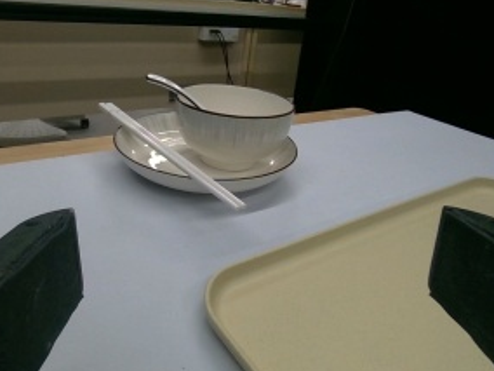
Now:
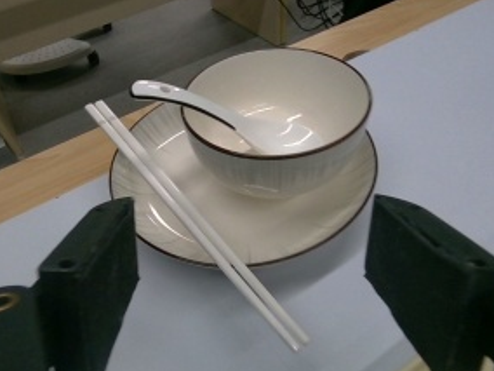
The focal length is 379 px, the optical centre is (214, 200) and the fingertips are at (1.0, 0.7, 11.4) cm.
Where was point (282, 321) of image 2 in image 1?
[231, 200]
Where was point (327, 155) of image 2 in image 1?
[265, 125]
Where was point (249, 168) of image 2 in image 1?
[217, 125]
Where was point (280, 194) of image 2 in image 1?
[234, 151]
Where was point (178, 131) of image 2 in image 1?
[163, 132]
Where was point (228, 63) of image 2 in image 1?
[208, 88]
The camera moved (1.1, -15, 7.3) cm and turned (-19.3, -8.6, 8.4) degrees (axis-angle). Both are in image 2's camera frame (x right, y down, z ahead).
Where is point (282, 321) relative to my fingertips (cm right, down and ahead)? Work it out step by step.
Match in image 1: (231, 200)
Lens distortion: small
Without the rotation = (231, 200) rotated by (19.3, 8.6, -8.4) degrees = (282, 59)
Shift in y = 59 - 321 = -262 px
Pixels from centre = 59 - 200 = -141 px
Depth = (focal length × move down - pixels from centre × move ahead) / shift = (379 × (-15) - (-141) × 7.3) / (-262) = (-5685 - (-1029.3)) / (-262) = -4655.7 / (-262) = 17.8 cm
Right of the camera = (x - centre x) × depth / focal length = (282 - 214) × 17.8 / 379 = 3.2 cm
Down from the camera = (y - centre y) × depth / focal length = (321 - 200) × 17.8 / 379 = 5.7 cm
Offset = (right, down, depth) - fingertips = (3.2, 5.7, 17.8) - (1.0, 0.7, 11.4) = (2.2, 5.0, 6.4) cm
Between the fingers? no
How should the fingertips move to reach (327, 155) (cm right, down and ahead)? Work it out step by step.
Match in image 1: (265, 125)
Lens distortion: small
Without the rotation = (265, 125) rotated by (19.3, 8.6, -8.4) degrees = (313, -41)
Shift in y = -41 - 155 = -196 px
Pixels from centre = -41 - 200 = -241 px
Depth = (focal length × move down - pixels from centre × move ahead) / shift = (379 × (-15) - (-241) × 7.3) / (-196) = (-5685 - (-1759.3)) / (-196) = -3925.7 / (-196) = 20.0 cm
Right of the camera = (x - centre x) × depth / focal length = (327 - 214) × 20.0 / 379 = 6.0 cm
Down from the camera = (y - centre y) × depth / focal length = (155 - 200) × 20.0 / 379 = -2.4 cm
Offset = (right, down, depth) - fingertips = (6.0, -2.4, 20.0) - (1.0, 0.7, 11.4) = (5.0, -3.1, 8.6) cm
Between the fingers? no
